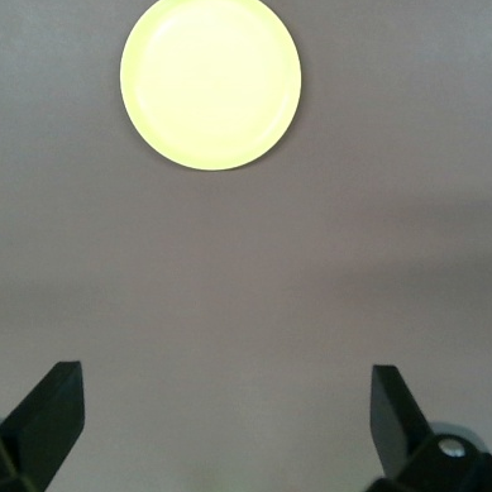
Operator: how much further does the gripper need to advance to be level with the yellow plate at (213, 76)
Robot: In the gripper's forward direction, the gap from the tips to the yellow plate at (213, 76) measures 14.5 inches.
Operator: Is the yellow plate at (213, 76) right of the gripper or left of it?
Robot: To center on the yellow plate at (213, 76), the arm must translate left.
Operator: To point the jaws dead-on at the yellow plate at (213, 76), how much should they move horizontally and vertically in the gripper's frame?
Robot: In the gripper's own frame, pointing the fingers straight at the yellow plate at (213, 76) calls for a shift of 1.6 inches to the left and 5.8 inches up.
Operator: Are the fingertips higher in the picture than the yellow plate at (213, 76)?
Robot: No.
